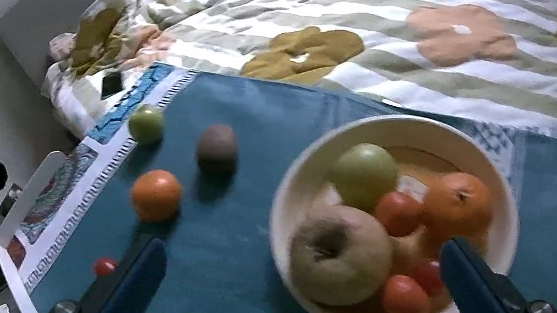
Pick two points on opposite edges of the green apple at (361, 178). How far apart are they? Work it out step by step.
Actual span ≈ 5.3 cm
Edge pixels: (341, 198), (388, 152)
Span in pixels = √((388 - 341)² + (198 - 152)²) = 66 px
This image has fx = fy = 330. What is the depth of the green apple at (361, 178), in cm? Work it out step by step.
Depth = focal length × actual span / span in pixels = 330 × 5.3 / 66 = 26.5 cm
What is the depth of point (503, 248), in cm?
20.0
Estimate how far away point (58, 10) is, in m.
1.017
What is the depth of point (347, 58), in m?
0.720
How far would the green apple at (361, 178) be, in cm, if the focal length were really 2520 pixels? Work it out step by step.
Depth = focal length × actual span / span in pixels = 2520 × 5.3 / 66 = 202.4 cm
